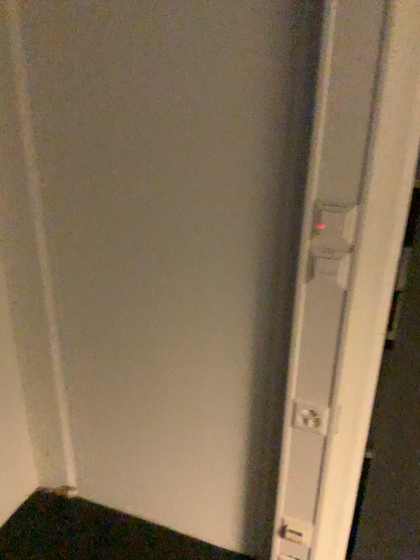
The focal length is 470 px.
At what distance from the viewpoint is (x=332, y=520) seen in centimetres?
136

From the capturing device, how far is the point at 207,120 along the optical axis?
1.09 m

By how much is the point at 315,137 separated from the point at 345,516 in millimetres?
1099

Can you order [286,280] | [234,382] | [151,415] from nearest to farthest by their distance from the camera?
[286,280]
[234,382]
[151,415]

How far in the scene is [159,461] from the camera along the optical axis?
60.6 inches

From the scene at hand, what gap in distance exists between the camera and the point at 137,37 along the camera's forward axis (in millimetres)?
1078

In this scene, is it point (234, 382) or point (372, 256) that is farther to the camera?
point (234, 382)

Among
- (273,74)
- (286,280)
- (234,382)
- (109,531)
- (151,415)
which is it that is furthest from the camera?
(109,531)

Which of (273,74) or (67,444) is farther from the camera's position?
(67,444)

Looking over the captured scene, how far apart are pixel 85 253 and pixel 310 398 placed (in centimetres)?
73

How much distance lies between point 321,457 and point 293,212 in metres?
0.64

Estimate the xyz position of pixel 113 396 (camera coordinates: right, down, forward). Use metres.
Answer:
(-0.31, 0.39, 1.50)

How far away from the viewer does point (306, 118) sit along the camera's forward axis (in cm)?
100

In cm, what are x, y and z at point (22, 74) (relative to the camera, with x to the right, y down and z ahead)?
(-49, -52, 121)

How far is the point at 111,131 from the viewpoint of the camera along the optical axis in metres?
1.18

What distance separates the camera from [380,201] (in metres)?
0.99

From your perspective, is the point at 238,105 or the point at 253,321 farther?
the point at 253,321

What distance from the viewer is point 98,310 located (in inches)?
55.1

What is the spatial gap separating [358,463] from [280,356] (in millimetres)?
418

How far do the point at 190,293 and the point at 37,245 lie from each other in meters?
0.49

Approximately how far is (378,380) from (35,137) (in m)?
1.14

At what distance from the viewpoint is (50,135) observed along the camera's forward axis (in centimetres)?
125

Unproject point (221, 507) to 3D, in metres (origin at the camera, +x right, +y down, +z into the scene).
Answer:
(0.04, 0.76, 1.51)
